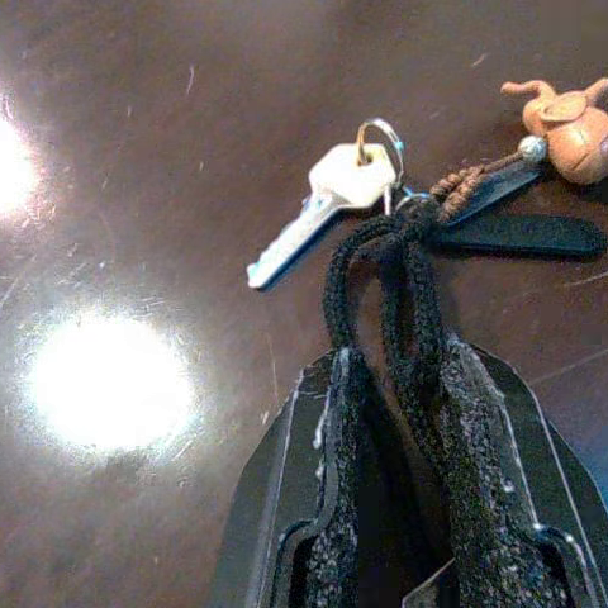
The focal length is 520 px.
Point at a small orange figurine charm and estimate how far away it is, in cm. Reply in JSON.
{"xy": [593, 145], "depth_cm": 11.5}
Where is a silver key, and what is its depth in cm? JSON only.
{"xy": [342, 183], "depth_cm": 13.2}
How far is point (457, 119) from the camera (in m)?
0.142
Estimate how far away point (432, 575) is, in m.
0.094
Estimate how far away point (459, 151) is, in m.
0.137
